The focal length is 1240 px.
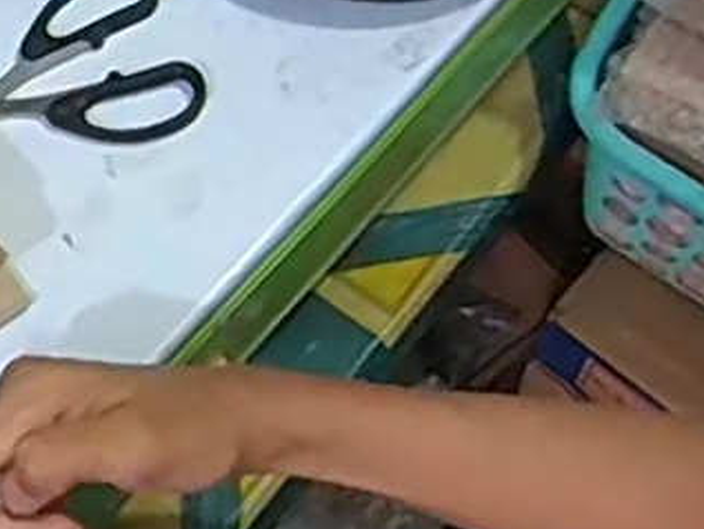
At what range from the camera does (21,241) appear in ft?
1.704

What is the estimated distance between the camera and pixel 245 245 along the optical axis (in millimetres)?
541

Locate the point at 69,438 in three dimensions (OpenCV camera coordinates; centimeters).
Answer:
(-8.8, 5.4, 39.0)

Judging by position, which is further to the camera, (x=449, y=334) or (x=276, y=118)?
(x=449, y=334)

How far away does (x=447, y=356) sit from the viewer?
1092 mm

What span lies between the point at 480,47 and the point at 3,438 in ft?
0.944

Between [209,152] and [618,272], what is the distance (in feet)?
1.032

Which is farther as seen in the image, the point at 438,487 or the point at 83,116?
the point at 83,116

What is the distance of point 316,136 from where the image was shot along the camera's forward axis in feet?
1.828

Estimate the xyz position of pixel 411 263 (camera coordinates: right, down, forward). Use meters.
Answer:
(0.032, -0.001, 0.669)

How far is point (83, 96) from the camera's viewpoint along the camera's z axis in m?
0.548

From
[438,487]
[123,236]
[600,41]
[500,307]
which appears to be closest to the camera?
[438,487]

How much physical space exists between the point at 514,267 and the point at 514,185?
337mm

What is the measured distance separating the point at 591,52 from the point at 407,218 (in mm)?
135

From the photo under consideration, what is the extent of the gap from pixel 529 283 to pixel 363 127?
0.495m

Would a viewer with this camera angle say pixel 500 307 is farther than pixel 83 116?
Yes

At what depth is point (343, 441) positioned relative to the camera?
45.7 centimetres

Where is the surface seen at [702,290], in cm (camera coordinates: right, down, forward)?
(20.4, 1.4, 73.2)

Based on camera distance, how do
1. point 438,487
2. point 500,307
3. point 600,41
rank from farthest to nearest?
point 500,307
point 600,41
point 438,487

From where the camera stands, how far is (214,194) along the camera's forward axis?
0.544 meters

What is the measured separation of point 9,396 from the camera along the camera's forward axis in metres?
0.417

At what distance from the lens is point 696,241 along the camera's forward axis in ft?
2.249

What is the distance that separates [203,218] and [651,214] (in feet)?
0.900
